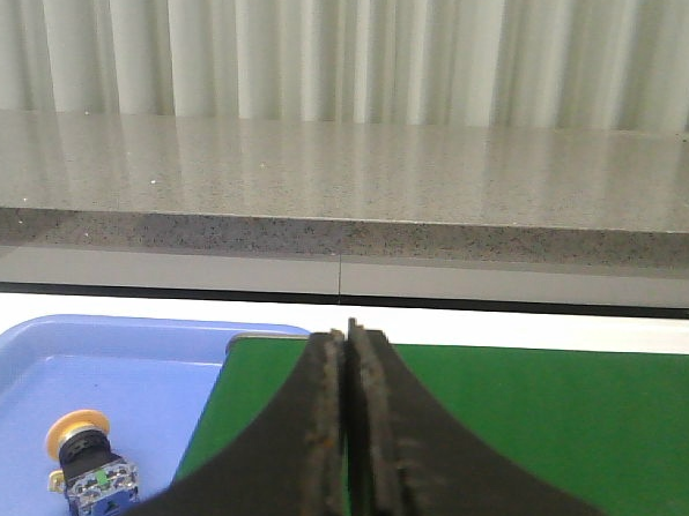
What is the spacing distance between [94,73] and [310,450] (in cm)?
117.3

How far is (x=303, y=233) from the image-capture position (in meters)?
0.565

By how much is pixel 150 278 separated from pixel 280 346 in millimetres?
271

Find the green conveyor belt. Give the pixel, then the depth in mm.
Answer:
(550,438), 312 mm

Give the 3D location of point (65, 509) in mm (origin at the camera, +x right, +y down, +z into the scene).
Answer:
(-167, 151, 348)

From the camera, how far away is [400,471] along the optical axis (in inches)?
2.64

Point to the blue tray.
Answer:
[19, 367]

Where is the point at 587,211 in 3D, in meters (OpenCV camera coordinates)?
(0.252, -0.048, 0.590)

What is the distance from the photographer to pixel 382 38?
1.023 meters

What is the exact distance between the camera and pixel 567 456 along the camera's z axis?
299mm

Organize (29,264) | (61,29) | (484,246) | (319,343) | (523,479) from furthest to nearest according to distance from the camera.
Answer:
(61,29), (29,264), (484,246), (319,343), (523,479)

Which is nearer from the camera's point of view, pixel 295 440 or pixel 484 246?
pixel 295 440

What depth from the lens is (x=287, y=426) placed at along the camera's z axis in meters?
0.079

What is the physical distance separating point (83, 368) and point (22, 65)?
0.825 metres

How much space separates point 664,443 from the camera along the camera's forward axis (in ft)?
1.009

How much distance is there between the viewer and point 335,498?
66 millimetres

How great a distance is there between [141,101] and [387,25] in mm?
490

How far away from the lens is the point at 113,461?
1.119 feet

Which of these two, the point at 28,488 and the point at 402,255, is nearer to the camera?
the point at 28,488
